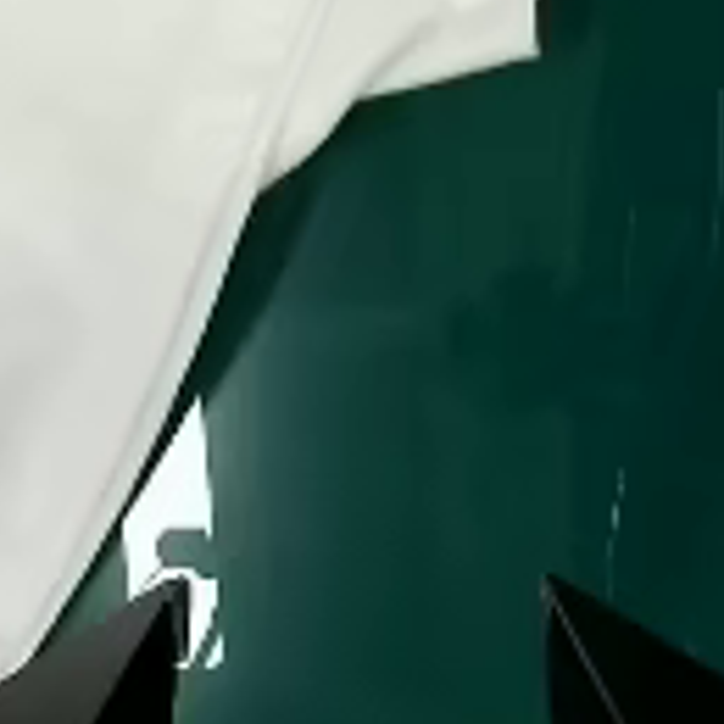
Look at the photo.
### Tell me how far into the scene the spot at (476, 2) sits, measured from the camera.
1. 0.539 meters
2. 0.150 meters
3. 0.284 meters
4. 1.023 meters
3

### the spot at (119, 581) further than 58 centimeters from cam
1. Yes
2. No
2

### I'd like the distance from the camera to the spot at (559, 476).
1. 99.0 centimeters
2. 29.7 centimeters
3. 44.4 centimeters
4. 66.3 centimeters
2

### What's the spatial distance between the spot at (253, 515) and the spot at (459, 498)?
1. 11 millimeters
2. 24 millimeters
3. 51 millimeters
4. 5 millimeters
3

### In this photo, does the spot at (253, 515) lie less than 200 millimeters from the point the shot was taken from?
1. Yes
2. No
2

